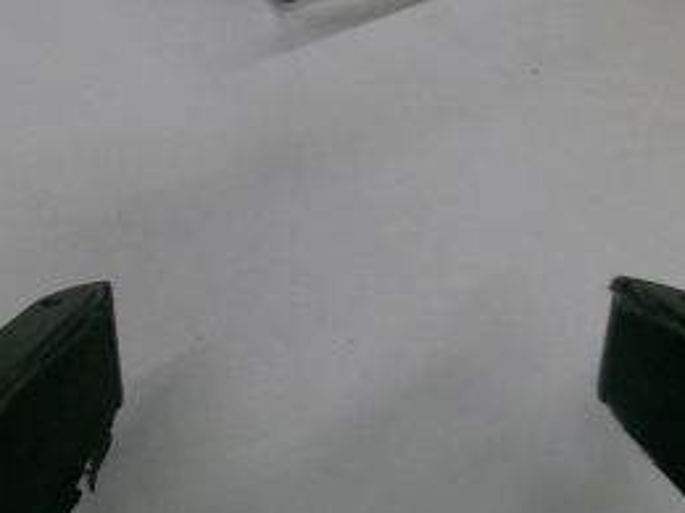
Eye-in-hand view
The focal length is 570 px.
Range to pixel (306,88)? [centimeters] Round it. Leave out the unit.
17
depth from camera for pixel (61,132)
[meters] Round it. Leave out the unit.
0.15
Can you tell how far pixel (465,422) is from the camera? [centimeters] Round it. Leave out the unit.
12
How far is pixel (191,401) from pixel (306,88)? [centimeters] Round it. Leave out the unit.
10
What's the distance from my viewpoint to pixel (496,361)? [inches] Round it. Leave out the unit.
5
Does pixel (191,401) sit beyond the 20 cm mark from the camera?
No.
